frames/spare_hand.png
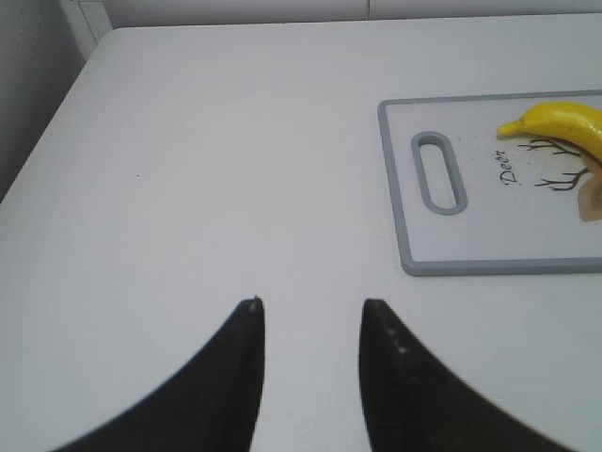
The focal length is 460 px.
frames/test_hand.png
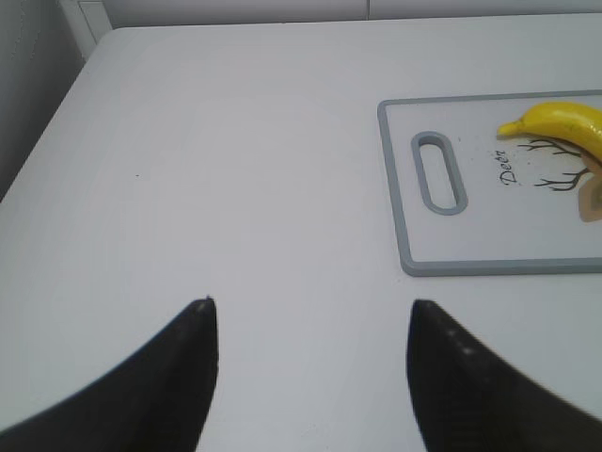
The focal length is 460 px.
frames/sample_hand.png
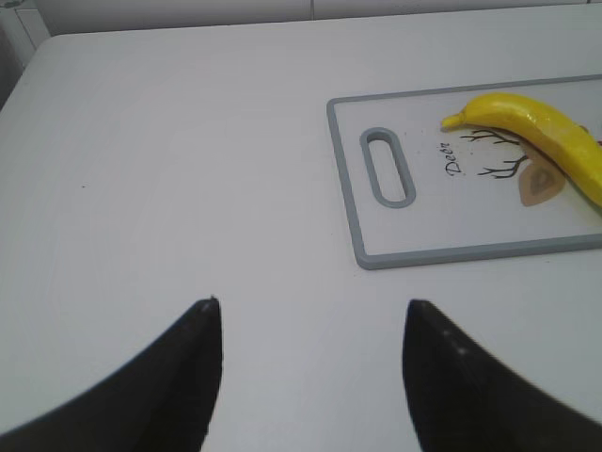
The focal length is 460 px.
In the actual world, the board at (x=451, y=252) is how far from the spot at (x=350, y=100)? 8.9 inches
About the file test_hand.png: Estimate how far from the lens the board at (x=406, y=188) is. 17.3 inches
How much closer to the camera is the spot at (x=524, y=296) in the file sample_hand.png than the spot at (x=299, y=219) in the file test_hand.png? 2.3 inches
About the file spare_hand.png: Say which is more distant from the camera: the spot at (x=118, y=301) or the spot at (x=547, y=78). the spot at (x=547, y=78)
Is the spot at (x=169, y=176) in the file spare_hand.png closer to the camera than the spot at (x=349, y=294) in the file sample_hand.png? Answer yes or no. no
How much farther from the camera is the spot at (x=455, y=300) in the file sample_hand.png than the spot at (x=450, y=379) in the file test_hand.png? 11.0 inches
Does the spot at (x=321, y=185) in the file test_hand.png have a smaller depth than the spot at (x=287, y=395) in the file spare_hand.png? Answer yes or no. no
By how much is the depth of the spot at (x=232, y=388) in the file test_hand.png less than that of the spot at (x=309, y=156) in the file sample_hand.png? 5.8 inches
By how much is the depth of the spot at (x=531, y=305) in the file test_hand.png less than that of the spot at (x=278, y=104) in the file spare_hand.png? 7.2 inches
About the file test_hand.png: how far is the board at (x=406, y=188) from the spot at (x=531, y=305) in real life 5.7 inches
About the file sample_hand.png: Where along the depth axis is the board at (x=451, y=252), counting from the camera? 15.3 inches
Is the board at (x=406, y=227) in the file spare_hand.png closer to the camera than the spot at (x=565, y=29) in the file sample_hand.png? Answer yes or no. yes
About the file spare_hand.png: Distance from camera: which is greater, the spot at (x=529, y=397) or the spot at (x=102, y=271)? the spot at (x=102, y=271)
